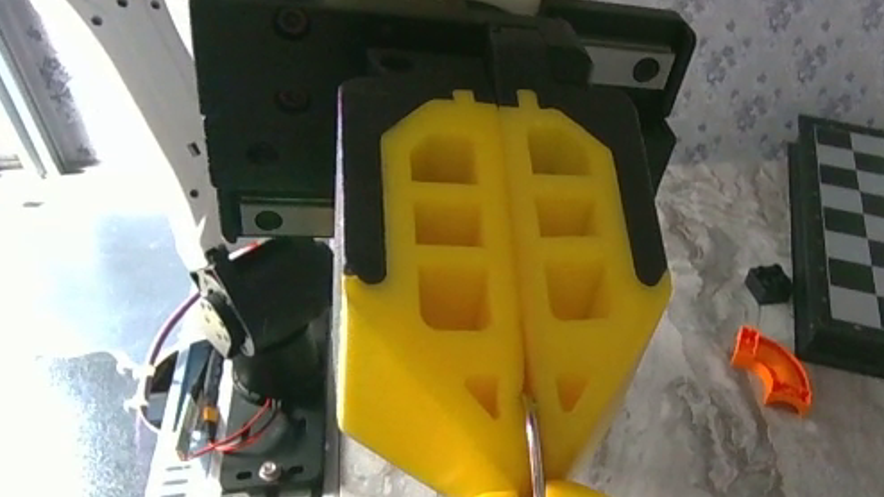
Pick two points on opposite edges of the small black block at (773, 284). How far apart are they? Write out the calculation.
Actual size ≈ 4.1 cm
Edge pixels: (749, 288), (791, 282)
Size in pixels = √((791 - 749)² + (288 - 282)²) = 42 px
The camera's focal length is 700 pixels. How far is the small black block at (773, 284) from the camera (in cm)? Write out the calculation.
Depth = focal length × actual size / size in pixels = 700 × 4.1 / 42 = 68.3 cm
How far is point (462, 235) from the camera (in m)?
0.110
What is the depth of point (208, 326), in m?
0.463
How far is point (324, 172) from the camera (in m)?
0.145
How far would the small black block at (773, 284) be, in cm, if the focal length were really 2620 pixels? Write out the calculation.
Depth = focal length × actual size / size in pixels = 2620 × 4.1 / 42 = 255.8 cm
